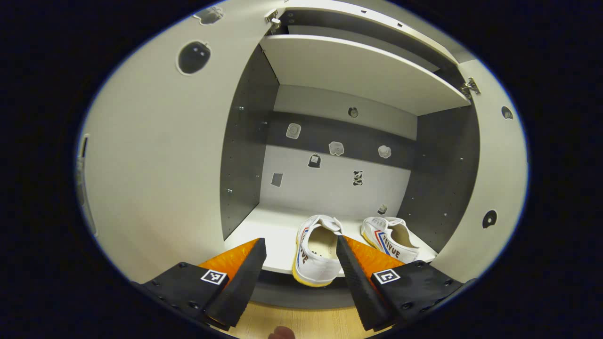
farther item, pixel (378, 101) vs pixel (273, 248) - Pixel (378, 101).
farther item, pixel (400, 183) vs pixel (282, 250) - Pixel (400, 183).
farther item, pixel (358, 193) vs pixel (251, 80) - Pixel (358, 193).
depth to pixel (323, 101) - 0.419 m.
real distance pixel (323, 101) to pixel (378, 101) - 0.188 m.
real distance pixel (251, 80) to pixel (400, 183) - 0.558 m.
